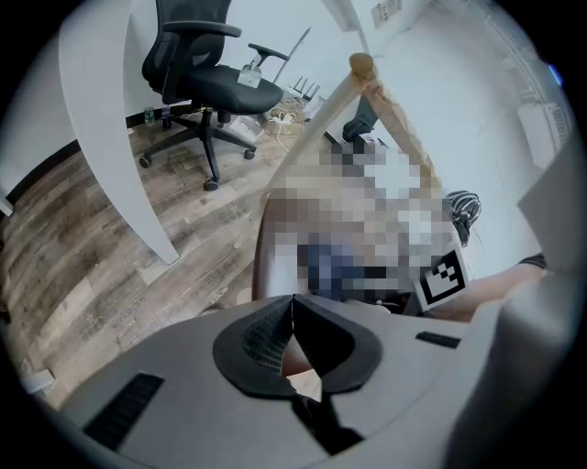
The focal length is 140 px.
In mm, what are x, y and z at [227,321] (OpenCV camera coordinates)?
(-36, 51, 66)

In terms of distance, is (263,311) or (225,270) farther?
(225,270)

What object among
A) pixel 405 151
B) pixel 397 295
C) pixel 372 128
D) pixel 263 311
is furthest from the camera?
pixel 372 128

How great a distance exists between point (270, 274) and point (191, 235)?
1.636ft

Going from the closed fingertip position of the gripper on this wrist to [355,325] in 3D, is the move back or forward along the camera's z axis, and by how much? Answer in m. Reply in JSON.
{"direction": "back", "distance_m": 0.052}

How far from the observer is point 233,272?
1.795ft

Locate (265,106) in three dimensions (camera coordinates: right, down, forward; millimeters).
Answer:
(-104, -503, 442)

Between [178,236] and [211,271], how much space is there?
0.201 m

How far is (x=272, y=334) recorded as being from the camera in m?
0.080

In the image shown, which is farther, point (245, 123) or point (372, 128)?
point (372, 128)

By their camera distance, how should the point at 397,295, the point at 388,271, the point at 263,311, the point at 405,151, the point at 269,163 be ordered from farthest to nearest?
the point at 269,163
the point at 405,151
the point at 388,271
the point at 397,295
the point at 263,311

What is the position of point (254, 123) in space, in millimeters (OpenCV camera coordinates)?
(-307, -902, 965)

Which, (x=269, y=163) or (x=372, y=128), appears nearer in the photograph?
(x=269, y=163)

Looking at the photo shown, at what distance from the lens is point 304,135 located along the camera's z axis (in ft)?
0.616

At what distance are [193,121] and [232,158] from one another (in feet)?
1.073

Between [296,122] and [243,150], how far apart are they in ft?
2.957

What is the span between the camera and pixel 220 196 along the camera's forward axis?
654mm

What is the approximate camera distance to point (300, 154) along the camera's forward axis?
0.708ft

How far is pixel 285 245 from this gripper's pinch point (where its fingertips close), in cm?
12.6

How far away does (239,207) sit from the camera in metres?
0.689

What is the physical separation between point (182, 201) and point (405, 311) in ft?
2.626

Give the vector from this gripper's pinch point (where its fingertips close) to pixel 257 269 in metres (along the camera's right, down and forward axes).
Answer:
(-0.059, 0.005, 0.090)

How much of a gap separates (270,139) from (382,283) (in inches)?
53.01

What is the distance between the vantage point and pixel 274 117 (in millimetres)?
1083

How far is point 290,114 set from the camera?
46.18 inches

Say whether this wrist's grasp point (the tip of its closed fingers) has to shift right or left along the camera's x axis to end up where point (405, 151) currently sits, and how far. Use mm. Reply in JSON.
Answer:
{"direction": "right", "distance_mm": 258}

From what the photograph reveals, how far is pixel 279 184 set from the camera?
0.277 metres
